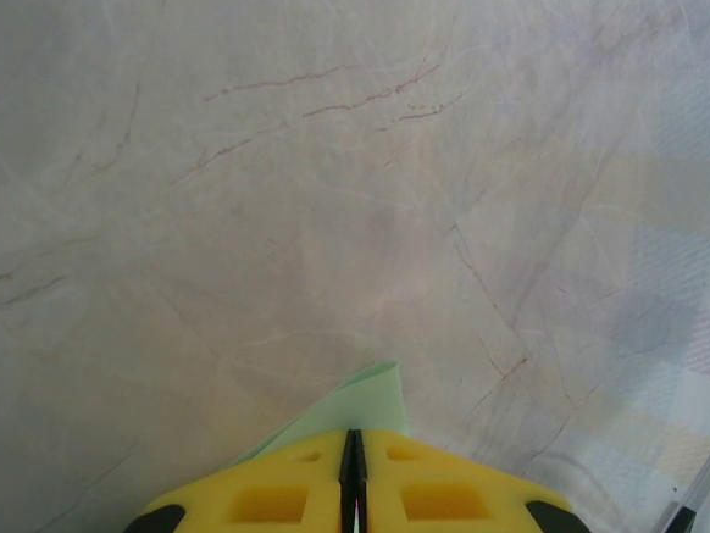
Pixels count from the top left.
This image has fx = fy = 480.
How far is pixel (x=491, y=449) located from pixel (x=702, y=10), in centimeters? Somewhere around 15 cm.
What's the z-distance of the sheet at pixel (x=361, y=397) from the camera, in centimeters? I'd say 9 cm.
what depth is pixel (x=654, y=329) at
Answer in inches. It's about 8 in away.
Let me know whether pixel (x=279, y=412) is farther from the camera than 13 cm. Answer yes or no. no
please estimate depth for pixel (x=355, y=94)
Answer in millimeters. Estimated at 72 mm.
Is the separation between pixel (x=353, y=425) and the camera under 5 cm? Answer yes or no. no
